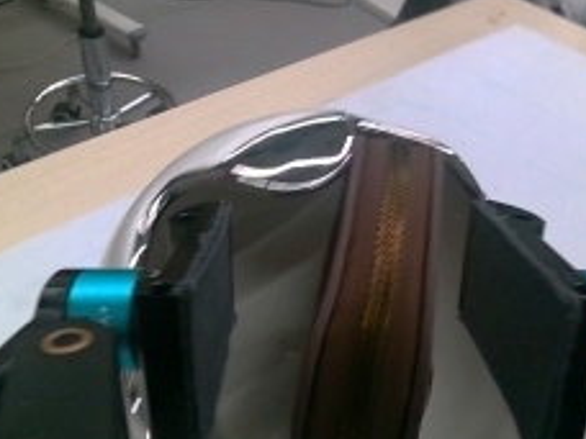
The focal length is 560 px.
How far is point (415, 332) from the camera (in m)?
0.110
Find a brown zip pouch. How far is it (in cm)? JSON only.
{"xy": [366, 370], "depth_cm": 10.6}
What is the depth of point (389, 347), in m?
0.112
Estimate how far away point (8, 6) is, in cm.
170.3
